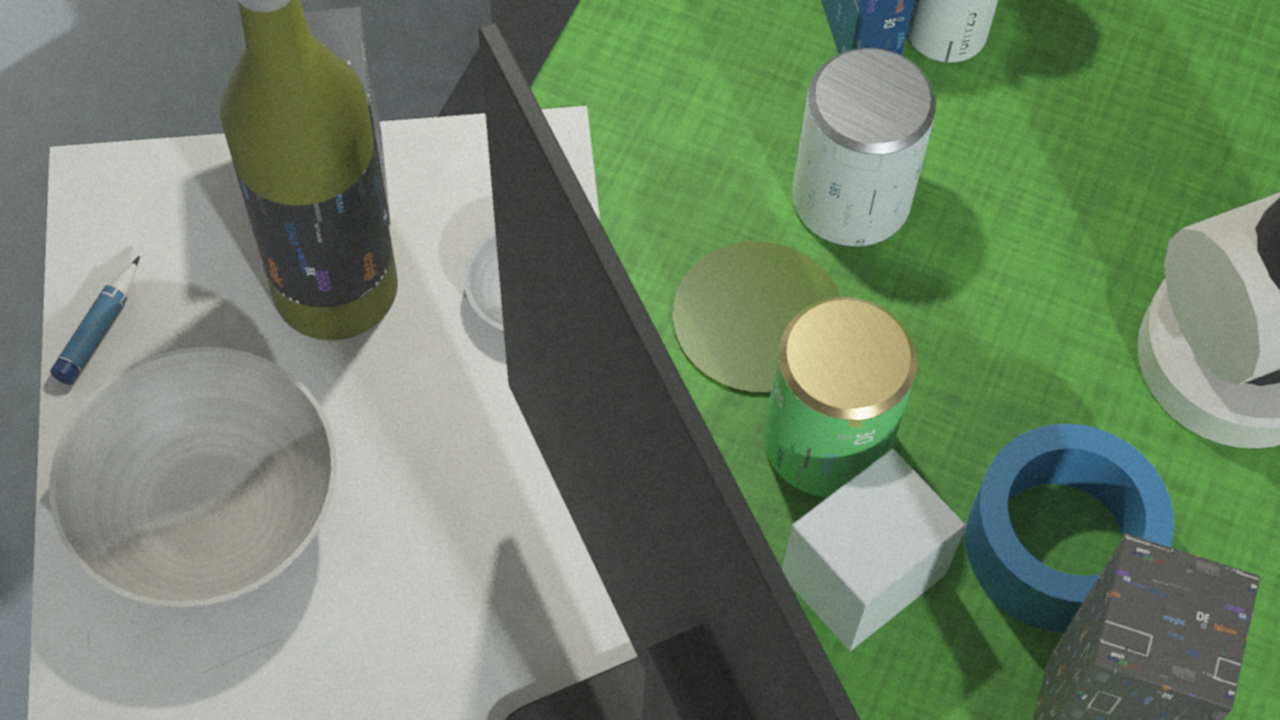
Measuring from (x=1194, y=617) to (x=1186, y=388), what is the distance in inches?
9.98

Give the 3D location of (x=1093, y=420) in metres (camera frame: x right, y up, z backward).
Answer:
(0.267, -0.036, -1.159)

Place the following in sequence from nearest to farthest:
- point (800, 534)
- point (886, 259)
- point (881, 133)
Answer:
point (800, 534) → point (881, 133) → point (886, 259)

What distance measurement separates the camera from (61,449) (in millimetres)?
1081

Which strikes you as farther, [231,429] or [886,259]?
[886,259]

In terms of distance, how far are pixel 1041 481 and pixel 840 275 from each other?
176 mm

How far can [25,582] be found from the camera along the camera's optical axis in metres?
1.685

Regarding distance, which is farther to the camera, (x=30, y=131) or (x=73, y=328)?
(x=30, y=131)

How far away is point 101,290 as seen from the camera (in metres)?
1.171

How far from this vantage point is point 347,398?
1.154 meters

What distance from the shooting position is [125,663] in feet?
3.529

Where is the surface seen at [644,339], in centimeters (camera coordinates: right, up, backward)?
(0.2, 0.7, -72.1)

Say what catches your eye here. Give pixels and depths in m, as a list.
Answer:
- bowl (193, 477): 1.124 m

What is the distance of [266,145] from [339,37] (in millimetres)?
141

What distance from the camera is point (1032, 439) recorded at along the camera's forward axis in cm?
109.9

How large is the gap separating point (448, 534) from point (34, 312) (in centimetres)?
55.6

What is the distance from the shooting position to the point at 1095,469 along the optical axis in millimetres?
1111

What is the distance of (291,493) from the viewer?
1114 millimetres
